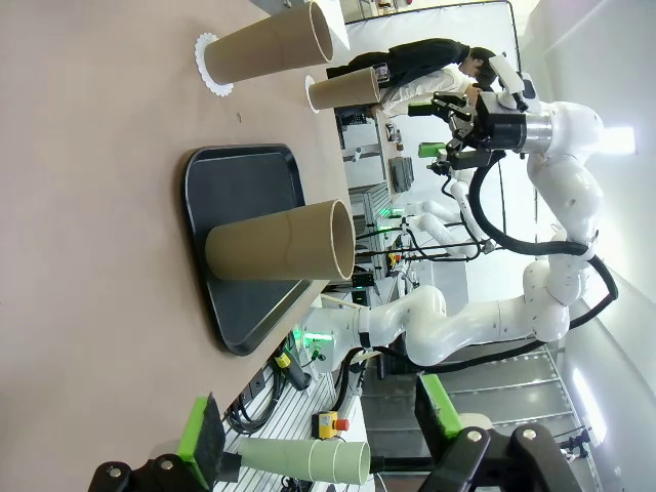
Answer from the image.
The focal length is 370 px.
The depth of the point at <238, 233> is 40cm.
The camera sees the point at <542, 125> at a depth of 46cm.
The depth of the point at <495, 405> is 364cm.
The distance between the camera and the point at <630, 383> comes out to 253cm.
